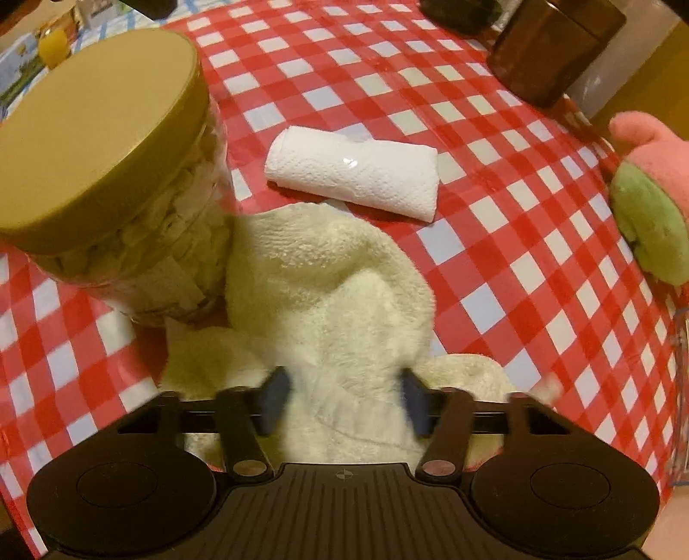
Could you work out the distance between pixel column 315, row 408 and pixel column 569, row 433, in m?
0.110 m.
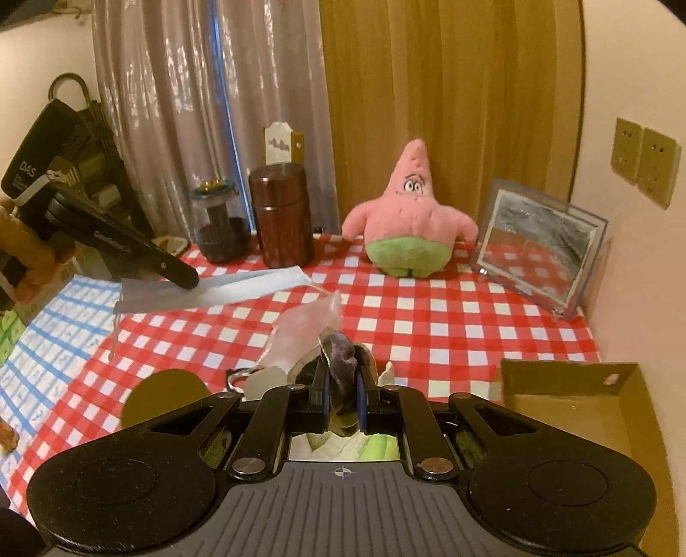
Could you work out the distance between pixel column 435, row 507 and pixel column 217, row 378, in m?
0.433 m.
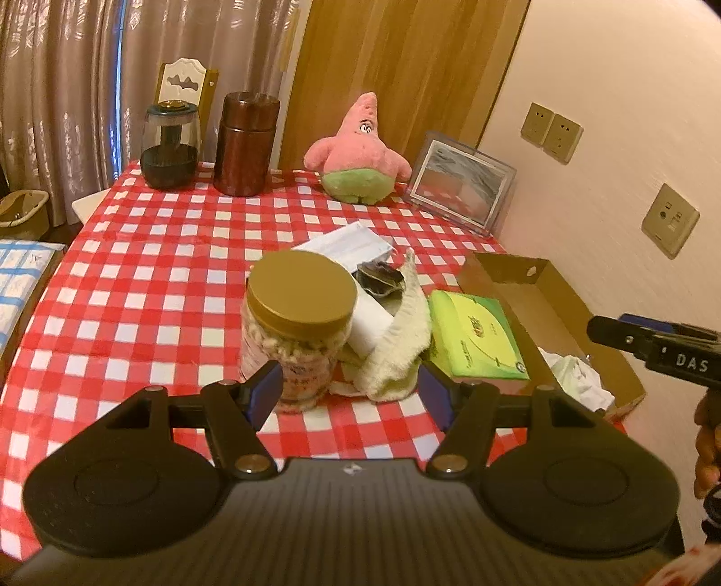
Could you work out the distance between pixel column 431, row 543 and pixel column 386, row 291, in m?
0.352 m.
